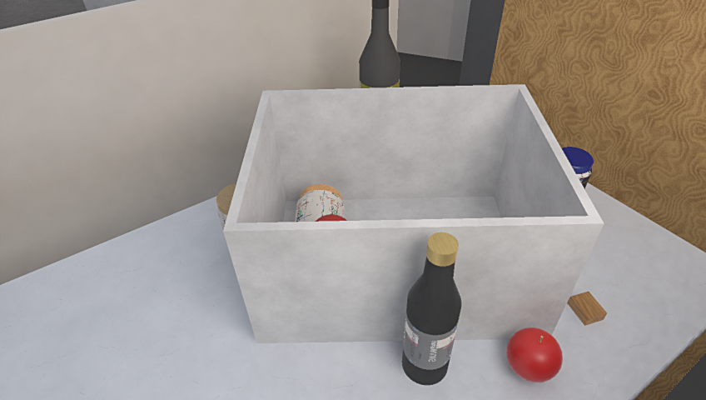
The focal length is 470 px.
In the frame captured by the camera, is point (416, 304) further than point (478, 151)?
No

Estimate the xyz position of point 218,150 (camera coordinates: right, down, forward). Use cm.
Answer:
(-31.1, -11.4, 108.1)

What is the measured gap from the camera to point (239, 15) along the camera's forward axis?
3.070 feet

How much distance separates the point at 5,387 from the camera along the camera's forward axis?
0.60 metres

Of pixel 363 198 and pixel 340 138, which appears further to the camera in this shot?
pixel 363 198

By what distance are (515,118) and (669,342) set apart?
37.3cm

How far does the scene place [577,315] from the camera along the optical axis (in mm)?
660

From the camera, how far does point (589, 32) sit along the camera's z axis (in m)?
0.91

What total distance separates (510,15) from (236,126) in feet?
2.19

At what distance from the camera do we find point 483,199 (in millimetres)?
843

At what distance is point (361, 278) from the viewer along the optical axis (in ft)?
1.80

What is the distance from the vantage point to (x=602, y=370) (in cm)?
60.1

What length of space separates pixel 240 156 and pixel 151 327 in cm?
54.2

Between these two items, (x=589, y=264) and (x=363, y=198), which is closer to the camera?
(x=589, y=264)

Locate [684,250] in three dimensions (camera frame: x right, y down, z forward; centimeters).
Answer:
(52.9, 8.0, 74.6)

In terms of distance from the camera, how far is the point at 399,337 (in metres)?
0.63

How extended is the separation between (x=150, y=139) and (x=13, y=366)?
49.2 cm
